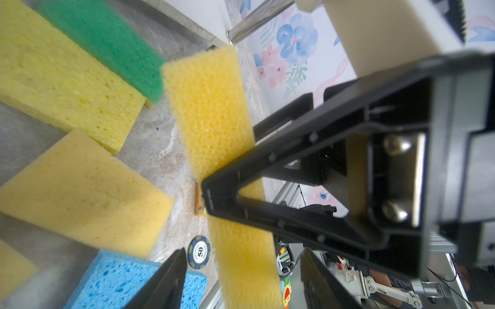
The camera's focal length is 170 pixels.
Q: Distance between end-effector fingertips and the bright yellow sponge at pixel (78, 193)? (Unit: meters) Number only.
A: 0.144
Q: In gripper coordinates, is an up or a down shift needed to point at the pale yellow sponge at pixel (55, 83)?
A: up
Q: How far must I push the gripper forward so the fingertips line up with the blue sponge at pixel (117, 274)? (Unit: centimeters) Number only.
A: 2.6
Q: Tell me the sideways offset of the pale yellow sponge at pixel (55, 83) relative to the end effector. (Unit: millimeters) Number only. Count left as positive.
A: 160
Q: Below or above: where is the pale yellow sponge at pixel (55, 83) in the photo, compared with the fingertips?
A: Above.
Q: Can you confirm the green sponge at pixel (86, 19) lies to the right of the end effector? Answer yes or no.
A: No.
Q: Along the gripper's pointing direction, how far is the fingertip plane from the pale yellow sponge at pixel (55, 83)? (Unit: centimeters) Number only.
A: 10.2
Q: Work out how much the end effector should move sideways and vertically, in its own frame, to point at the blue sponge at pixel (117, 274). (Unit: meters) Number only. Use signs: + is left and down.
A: 0.100, 0.053
